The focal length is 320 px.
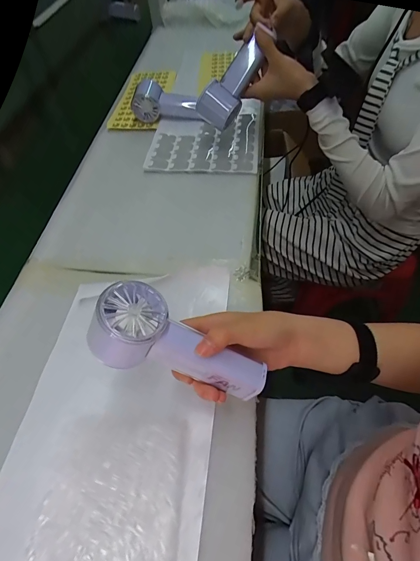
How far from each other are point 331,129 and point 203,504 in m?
0.515

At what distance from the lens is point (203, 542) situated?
0.872 feet

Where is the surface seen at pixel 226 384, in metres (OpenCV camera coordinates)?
(0.014, 0.091, 0.274)

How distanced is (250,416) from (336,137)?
1.402 feet

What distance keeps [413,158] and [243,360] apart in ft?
1.316

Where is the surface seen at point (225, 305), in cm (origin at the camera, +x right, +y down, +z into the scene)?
(2.0, 3.1, 38.9)

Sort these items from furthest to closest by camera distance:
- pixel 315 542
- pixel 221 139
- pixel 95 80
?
pixel 95 80, pixel 221 139, pixel 315 542

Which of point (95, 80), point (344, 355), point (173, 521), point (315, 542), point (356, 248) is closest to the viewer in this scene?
point (173, 521)

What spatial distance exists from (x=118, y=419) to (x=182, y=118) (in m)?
0.551

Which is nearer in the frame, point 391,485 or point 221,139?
point 391,485

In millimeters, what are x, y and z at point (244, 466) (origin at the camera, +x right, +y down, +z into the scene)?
(33, 175, 297)

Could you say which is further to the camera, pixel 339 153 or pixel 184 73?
pixel 184 73

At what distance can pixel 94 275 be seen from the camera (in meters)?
0.432

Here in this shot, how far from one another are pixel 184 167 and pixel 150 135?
12.3 cm

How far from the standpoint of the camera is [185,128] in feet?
1.995

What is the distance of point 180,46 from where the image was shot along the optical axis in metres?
0.860

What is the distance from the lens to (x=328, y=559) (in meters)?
0.335

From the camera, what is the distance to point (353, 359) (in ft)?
1.012

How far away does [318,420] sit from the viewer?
0.488 meters

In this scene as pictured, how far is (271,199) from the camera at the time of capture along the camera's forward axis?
0.839 meters

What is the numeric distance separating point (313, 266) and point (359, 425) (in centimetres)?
36.8

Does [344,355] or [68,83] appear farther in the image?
[68,83]

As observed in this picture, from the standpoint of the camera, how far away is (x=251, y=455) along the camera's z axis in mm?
304
